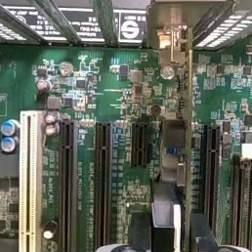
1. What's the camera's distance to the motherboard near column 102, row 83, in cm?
22.3 centimetres
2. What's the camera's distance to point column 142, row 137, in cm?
22.0 centimetres
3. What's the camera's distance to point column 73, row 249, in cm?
22.2 centimetres
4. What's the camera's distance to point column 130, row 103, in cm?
22.3 centimetres
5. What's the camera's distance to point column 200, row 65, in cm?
22.1 centimetres
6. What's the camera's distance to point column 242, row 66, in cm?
22.1 centimetres
